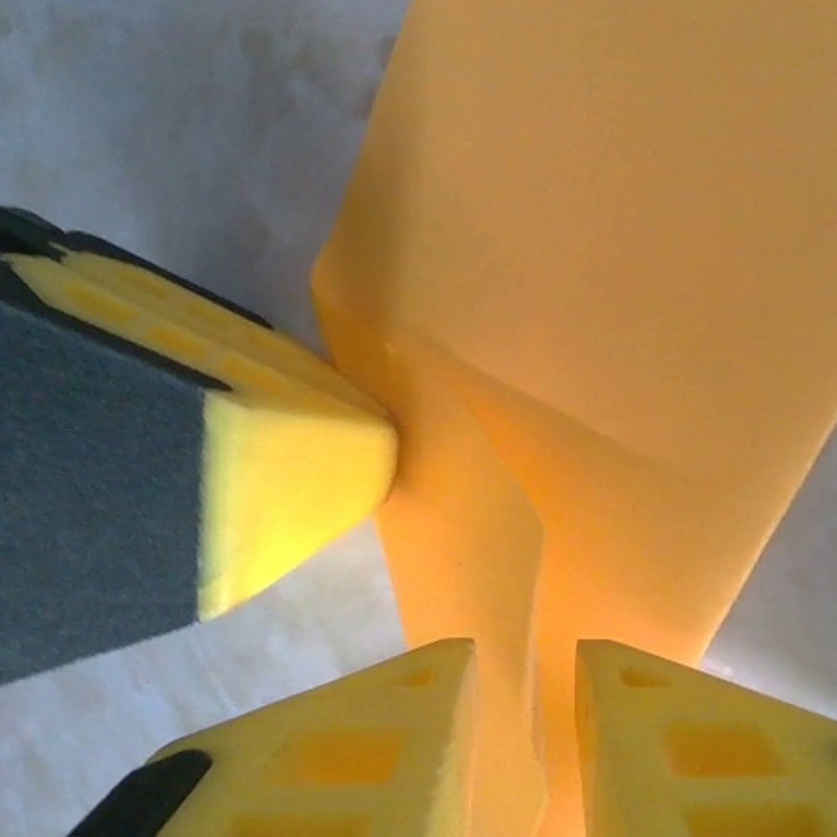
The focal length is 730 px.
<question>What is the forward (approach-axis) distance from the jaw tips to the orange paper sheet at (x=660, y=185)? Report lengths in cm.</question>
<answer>4.7 cm</answer>
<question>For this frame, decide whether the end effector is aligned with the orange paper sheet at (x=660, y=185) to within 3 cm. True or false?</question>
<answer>False</answer>
